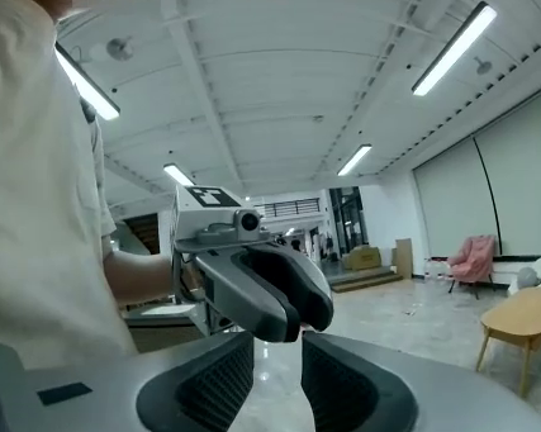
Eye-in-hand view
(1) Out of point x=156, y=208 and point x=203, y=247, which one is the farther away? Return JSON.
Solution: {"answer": "point x=156, y=208"}
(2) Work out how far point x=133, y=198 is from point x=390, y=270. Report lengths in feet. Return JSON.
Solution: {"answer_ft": 22.5}
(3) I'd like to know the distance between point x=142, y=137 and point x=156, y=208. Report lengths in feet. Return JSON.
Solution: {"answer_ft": 9.3}
